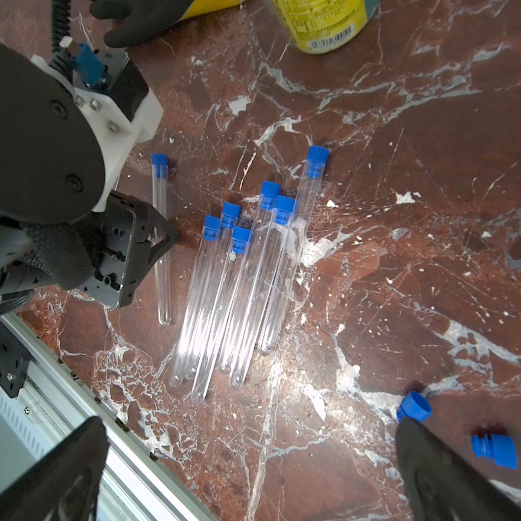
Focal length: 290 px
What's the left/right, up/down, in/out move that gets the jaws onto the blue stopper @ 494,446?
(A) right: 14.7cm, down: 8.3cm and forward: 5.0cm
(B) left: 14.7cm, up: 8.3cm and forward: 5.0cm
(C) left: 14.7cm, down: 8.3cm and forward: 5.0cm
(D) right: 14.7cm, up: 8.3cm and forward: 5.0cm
(A)
